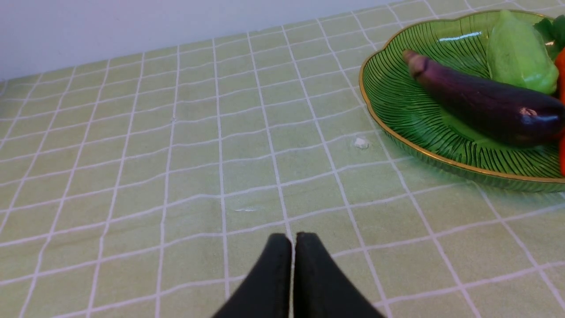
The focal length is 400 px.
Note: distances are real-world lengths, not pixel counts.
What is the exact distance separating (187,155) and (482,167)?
0.780ft

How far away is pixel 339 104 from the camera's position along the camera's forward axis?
0.379 m

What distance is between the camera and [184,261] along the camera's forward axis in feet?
0.888

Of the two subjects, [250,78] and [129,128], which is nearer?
[129,128]

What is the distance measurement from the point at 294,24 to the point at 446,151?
288 mm

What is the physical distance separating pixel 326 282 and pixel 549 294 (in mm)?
204

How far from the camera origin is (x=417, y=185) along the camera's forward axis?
295 millimetres

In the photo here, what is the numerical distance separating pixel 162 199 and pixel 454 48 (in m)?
0.294

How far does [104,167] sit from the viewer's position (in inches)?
13.92

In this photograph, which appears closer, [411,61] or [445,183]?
[445,183]

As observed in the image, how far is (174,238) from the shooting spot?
286 millimetres

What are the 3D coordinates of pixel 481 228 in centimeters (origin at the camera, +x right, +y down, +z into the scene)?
(12.9, 4.2, 26.2)

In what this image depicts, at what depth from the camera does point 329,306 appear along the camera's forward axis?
7.5 cm

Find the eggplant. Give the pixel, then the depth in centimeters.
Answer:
(527, 111), 27.2 centimeters

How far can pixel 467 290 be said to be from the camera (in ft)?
0.763

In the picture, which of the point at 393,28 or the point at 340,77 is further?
the point at 393,28

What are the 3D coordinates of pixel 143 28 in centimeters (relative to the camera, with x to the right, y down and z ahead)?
(-17.1, -16.5, 48.7)

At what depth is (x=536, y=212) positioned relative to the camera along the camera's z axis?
0.266 metres
